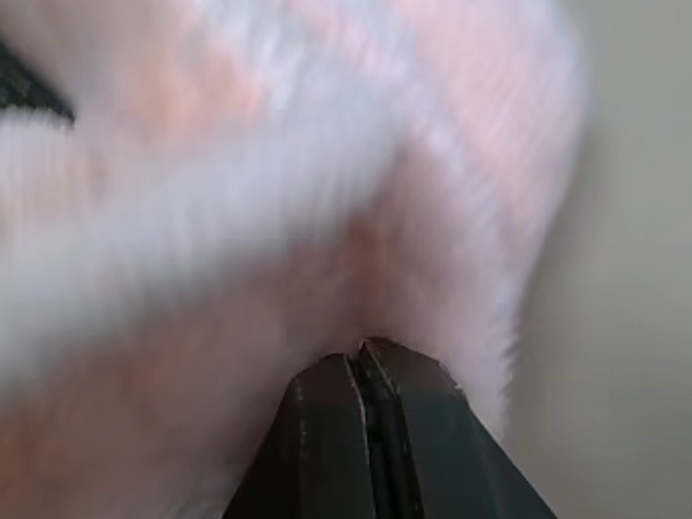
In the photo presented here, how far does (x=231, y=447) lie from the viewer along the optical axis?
78mm

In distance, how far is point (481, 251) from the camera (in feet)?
0.289

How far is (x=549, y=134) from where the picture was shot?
105 millimetres

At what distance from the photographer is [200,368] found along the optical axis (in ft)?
0.257

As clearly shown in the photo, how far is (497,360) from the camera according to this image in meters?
0.090

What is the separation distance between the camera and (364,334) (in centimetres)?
8.4

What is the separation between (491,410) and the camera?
9.0cm

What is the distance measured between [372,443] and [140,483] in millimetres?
24

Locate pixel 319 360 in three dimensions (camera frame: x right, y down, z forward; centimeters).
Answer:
(-0.3, 1.0, 8.1)

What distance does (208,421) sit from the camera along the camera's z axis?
7.8 centimetres

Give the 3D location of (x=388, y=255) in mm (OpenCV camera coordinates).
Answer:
(4, 0, 85)

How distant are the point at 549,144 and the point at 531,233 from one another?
0.011m

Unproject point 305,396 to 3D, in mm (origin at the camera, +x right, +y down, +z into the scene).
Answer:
(-4, 13, 72)

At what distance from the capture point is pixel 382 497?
0.066 meters
